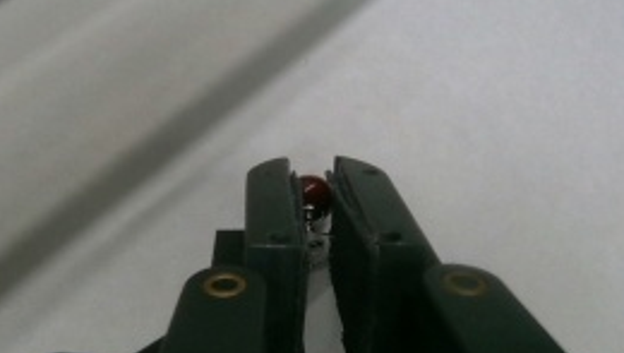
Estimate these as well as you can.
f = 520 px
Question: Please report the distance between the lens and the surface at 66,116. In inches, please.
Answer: 4.6

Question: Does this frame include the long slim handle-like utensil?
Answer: no

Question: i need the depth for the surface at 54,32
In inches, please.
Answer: 5.0

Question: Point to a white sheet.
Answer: 591,66

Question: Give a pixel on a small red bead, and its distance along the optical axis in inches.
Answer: 318,195, 3.7 inches

